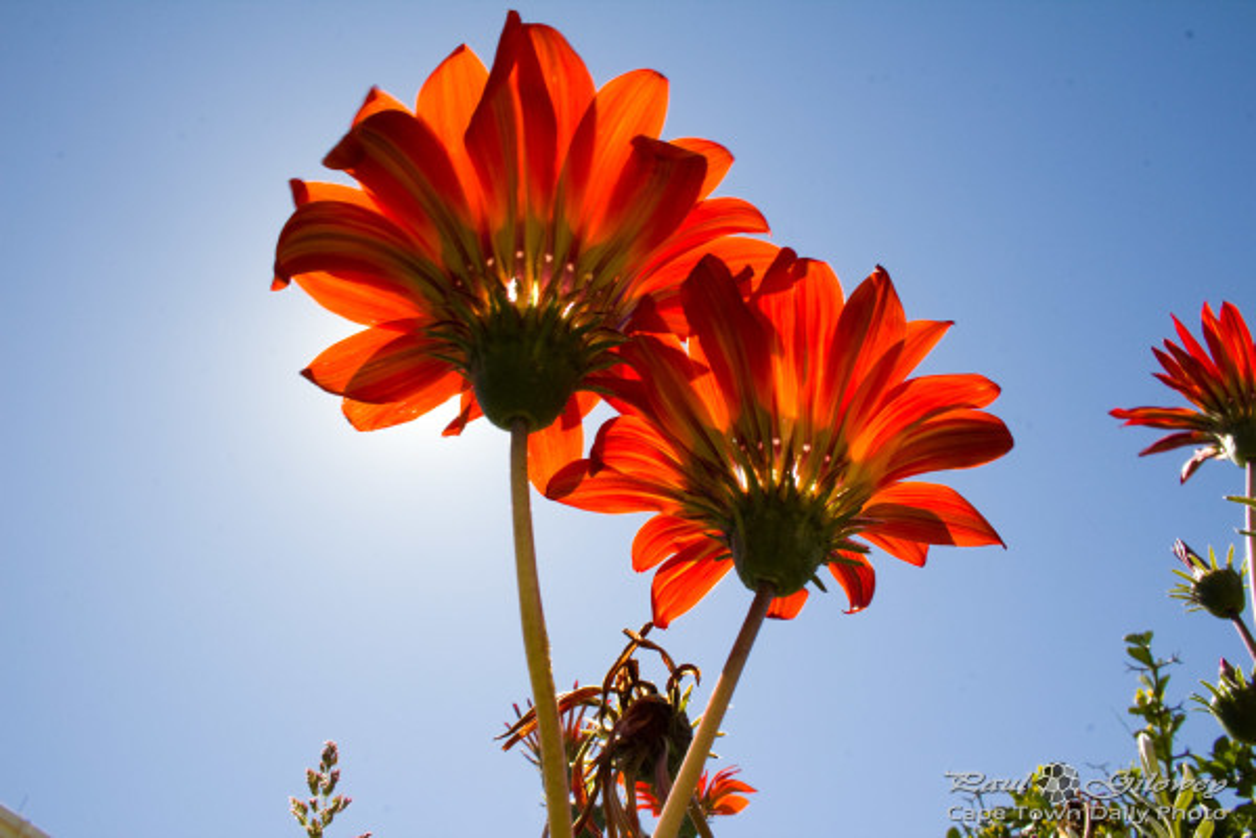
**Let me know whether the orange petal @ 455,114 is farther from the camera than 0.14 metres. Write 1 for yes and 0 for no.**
1

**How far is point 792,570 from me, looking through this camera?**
0.187 metres

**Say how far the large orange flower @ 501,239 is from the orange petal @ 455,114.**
0.021 metres

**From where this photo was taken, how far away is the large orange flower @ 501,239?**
0.197 metres

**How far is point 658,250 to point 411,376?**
0.046 metres

